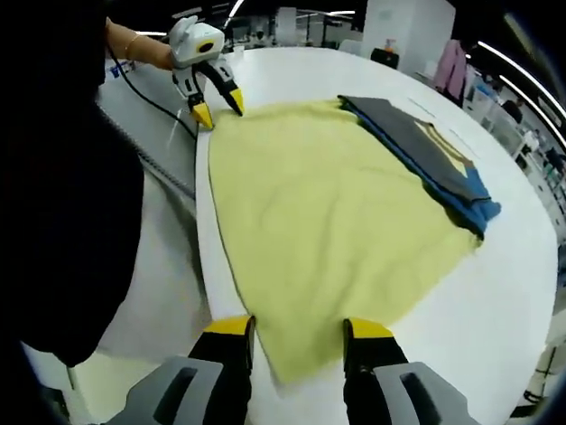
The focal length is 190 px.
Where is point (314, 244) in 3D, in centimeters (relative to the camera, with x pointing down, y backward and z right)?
(2.5, -14.5, 2.4)

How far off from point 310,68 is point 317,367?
0.779 meters

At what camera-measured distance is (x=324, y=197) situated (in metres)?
0.173

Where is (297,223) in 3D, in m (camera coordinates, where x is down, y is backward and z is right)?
(0.009, -0.157, 0.012)

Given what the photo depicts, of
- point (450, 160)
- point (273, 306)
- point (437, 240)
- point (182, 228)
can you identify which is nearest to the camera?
point (273, 306)

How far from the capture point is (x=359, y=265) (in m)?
0.132

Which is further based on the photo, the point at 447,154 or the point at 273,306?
the point at 447,154

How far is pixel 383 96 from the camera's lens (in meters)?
0.391

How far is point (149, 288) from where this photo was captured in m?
0.122

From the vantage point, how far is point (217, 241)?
151 mm

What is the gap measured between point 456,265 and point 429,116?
445 mm

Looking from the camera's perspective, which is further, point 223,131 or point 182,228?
point 223,131

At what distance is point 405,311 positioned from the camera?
0.107m

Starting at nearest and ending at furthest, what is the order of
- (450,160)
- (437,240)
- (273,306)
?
(273,306), (437,240), (450,160)

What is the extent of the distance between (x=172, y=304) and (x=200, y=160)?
166mm

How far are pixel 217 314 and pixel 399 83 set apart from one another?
92.4cm

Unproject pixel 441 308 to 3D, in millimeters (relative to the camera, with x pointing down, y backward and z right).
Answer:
(79, -104, 134)

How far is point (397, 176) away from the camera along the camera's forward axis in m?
0.193

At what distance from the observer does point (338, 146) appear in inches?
8.82

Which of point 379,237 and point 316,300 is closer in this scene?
point 316,300

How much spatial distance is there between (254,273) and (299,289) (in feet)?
0.114

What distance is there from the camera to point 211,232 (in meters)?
0.156

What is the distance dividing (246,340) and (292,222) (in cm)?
9.9
